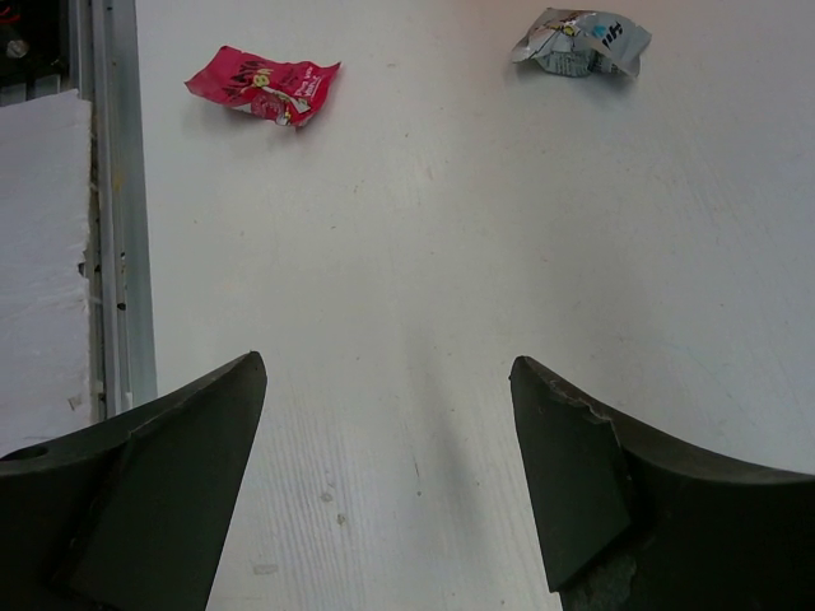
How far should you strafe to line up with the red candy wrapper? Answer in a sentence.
Laterally, the red candy wrapper lies away from the gripper tips by 86 millimeters left.

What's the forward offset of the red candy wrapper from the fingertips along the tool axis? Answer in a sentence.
Measured along the approach axis, the fingertips are short of the red candy wrapper by 278 millimeters.

